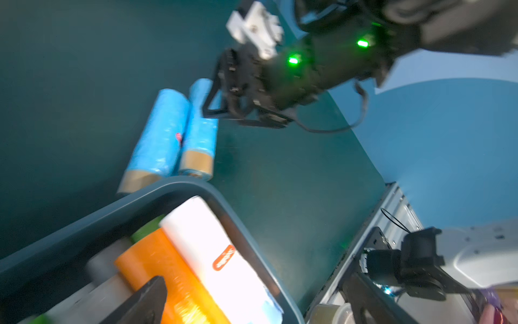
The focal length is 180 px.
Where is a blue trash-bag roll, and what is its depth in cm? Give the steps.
Position in the image: (197, 162)
Edge pixels: (187, 127), (217, 131)
Size in pixels = √((217 - 187)² + (131 - 127)²) = 30 px
Physical size ≈ 4.1 cm
Depth = focal length · physical size / size in pixels = 180 · 4.1 / 30 = 24.6 cm
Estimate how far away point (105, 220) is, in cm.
15.2
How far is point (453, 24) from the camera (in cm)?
10.6
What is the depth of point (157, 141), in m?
0.223
